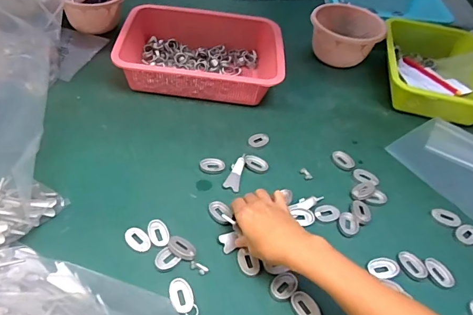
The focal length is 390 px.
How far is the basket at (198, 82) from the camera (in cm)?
76.9
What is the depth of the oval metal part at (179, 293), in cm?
45.9
